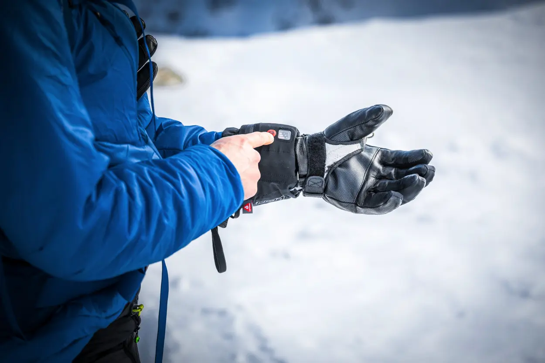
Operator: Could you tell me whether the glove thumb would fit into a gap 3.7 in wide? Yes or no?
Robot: yes
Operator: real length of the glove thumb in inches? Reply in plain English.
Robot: Best guess, 4.0 in.
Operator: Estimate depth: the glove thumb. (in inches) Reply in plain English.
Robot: It's about 26.0 in away.
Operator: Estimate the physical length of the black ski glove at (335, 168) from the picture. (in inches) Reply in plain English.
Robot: My estimate is 13.6 in.
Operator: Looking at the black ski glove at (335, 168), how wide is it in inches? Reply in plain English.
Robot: Around 4.9 in across.
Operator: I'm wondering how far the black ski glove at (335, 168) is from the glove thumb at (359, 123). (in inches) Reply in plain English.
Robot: roughly 3.1 in
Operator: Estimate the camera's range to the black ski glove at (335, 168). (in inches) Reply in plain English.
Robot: About 27.5 in.
